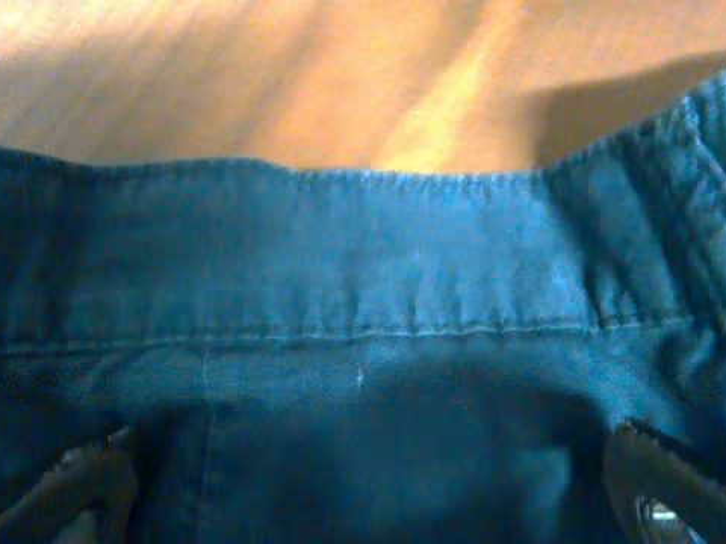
Is the navy fabric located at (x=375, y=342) on the gripper's line, within 1 inch?
A. No
B. Yes
Answer:
B
What's the remaining forward stroke to the navy fabric?
A. 0.7 inches
B. 1.2 inches
Answer:
A
